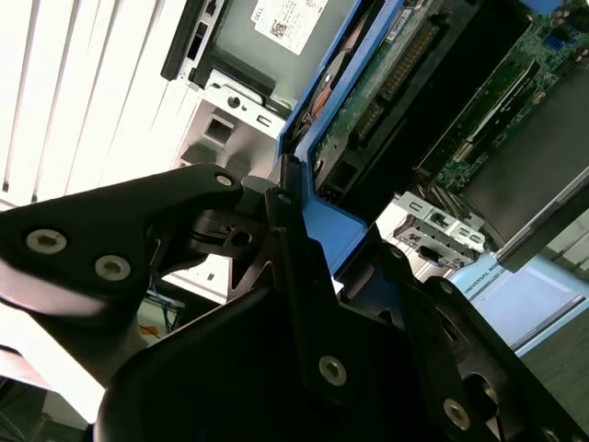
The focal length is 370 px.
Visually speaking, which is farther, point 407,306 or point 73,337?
point 407,306

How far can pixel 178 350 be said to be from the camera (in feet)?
0.21

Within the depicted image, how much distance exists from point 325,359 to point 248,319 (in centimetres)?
1.8

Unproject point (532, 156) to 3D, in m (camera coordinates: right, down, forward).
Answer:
(0.250, -0.066, 0.378)

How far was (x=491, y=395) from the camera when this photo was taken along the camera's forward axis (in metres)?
0.10

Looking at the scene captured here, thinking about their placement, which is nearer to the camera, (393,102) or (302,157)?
(393,102)

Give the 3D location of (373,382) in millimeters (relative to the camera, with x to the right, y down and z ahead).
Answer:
(16, 33, 74)

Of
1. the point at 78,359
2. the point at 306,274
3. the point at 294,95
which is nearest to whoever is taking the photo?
the point at 78,359

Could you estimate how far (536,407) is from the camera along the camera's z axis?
0.09 meters

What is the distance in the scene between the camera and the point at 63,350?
0.06 m

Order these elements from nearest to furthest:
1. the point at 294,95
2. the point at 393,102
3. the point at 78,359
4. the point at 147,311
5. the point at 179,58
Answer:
the point at 78,359, the point at 393,102, the point at 179,58, the point at 294,95, the point at 147,311

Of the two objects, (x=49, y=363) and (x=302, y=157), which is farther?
(x=302, y=157)

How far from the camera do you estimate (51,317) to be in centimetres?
6.5

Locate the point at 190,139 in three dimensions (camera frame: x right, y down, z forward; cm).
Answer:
(-13.2, -10.2, 46.6)

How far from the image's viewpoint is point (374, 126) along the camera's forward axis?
129mm

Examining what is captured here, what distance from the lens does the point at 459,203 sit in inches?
16.89

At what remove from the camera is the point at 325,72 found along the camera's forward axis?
0.22m

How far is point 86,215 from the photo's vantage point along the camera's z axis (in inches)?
3.00

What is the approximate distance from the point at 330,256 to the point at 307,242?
0.04 m

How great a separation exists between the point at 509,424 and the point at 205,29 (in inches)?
10.70

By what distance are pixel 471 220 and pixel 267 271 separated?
34.2 cm

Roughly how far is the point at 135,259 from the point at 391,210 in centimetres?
47.0

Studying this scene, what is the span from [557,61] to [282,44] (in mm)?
323
